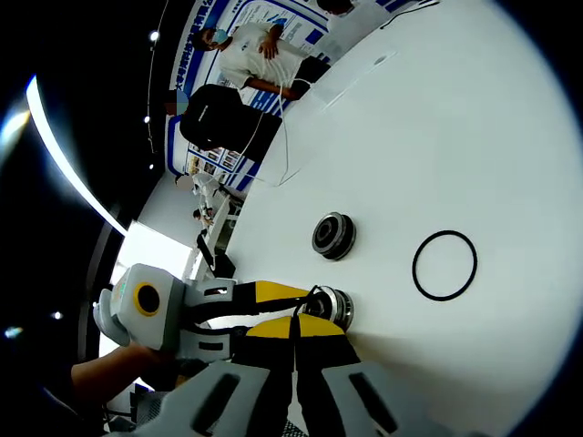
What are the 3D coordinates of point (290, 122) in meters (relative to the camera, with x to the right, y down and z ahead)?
(-0.025, -0.488, 0.821)

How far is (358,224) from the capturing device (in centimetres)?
16.9

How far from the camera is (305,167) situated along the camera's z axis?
35.5 cm

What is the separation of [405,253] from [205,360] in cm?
17.1

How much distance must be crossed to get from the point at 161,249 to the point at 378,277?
4150 millimetres

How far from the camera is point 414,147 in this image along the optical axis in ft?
0.464

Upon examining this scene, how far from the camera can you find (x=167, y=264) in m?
3.179

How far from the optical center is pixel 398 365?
0.079 meters

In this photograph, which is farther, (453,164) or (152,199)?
(152,199)

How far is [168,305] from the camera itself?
128 millimetres

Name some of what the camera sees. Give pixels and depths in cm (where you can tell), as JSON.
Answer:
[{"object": "wheel", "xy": [333, 307], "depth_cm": 12.6}, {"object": "fitted ring", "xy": [314, 292]}]

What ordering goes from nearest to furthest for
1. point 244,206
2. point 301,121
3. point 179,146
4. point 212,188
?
point 301,121 → point 244,206 → point 212,188 → point 179,146

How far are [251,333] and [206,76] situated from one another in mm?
2769

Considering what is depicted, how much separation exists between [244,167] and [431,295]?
11.433ft

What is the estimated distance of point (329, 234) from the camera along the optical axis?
165mm

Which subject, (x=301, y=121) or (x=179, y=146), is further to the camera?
(x=179, y=146)

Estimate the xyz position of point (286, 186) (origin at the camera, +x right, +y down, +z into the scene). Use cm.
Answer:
(-1.9, -8.3, 40.0)

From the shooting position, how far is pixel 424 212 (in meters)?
0.113
